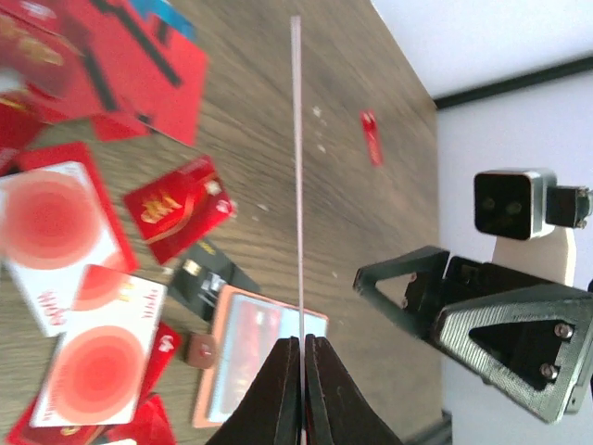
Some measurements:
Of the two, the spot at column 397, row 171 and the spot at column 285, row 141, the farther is the spot at column 397, row 171.
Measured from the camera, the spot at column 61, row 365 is 194 millimeters away.
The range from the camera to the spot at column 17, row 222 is 185 millimeters.
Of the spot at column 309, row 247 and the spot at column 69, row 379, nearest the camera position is the spot at column 69, row 379.
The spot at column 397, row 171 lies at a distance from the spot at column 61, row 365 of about 553 millimeters.
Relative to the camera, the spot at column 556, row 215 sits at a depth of 205 millimeters.
